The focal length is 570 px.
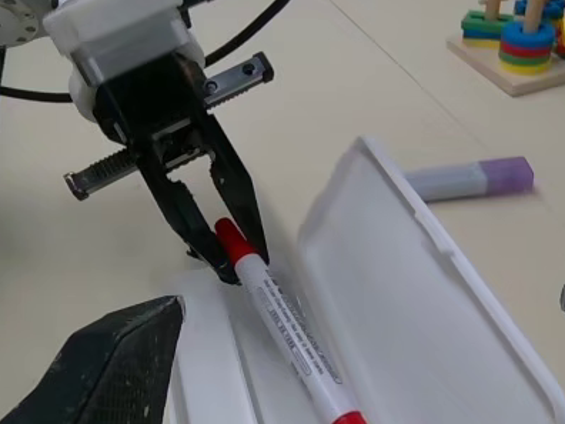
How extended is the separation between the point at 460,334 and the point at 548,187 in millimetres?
235

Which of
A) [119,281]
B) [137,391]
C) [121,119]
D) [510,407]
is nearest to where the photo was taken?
[137,391]

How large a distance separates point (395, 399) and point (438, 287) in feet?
0.190

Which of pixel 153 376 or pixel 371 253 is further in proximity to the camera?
pixel 371 253

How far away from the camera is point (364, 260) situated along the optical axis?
29.0cm

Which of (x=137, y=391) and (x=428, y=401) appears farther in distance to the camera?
(x=428, y=401)

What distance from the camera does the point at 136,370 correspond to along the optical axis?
0.080m

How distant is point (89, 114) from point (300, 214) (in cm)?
17.2

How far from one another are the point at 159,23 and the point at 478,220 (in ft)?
0.858

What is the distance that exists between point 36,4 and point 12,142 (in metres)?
0.269

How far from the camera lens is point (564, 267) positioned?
1.128 ft

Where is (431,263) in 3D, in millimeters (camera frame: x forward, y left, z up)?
(239, -65, -22)

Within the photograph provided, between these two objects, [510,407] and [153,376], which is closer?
[153,376]

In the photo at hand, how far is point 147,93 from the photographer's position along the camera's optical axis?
24.9cm

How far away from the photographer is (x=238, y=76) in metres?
0.272

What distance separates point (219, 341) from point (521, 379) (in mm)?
176

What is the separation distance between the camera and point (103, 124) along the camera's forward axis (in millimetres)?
269

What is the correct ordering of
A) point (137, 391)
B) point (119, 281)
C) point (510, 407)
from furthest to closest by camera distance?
point (119, 281) > point (510, 407) > point (137, 391)

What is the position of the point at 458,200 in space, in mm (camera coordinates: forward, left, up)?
(401, -128, 8)

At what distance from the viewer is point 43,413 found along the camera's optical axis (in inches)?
2.54

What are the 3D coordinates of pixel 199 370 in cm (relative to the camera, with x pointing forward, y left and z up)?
(30.4, 4.5, -8.6)

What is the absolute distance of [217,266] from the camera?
0.869 ft

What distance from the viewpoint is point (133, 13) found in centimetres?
20.3
